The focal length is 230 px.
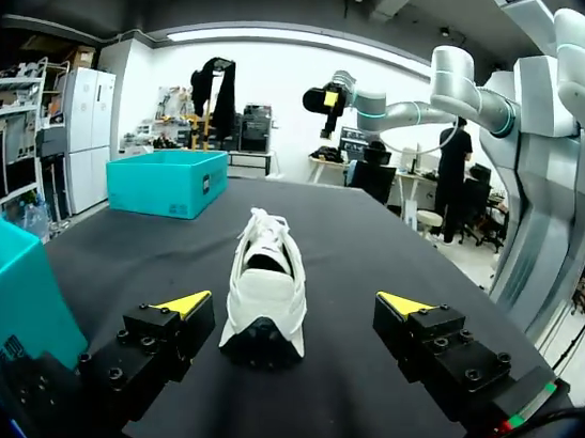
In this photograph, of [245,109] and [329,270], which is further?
[245,109]

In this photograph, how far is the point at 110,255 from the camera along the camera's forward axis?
320 millimetres

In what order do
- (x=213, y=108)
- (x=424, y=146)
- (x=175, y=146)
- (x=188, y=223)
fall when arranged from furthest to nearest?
(x=424, y=146) → (x=175, y=146) → (x=213, y=108) → (x=188, y=223)

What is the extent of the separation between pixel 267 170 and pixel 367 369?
119.43 inches

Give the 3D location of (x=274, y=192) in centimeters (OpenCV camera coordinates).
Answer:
(-7.1, -10.2, 88.0)

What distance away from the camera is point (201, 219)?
54.7 cm

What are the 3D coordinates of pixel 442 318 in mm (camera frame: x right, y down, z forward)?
(53, 36, 62)

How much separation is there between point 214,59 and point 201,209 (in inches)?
85.82

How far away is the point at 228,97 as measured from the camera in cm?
209.7

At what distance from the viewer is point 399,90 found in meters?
2.924

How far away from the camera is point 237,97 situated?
289.5cm

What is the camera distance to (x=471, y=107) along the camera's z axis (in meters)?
0.374

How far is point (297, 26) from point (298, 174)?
2229mm

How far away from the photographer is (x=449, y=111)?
42.6 centimetres

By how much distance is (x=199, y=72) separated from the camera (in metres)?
2.069

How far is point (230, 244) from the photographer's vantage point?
1.470ft

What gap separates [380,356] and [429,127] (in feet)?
13.298

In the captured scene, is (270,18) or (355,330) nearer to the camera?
(355,330)

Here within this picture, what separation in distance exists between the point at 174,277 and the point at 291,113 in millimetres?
3139

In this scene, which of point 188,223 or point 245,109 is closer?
point 188,223

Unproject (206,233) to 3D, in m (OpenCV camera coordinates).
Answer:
(-0.190, 0.033, 0.476)

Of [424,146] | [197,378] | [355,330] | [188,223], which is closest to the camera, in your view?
[197,378]

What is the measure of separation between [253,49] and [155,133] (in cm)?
201.7
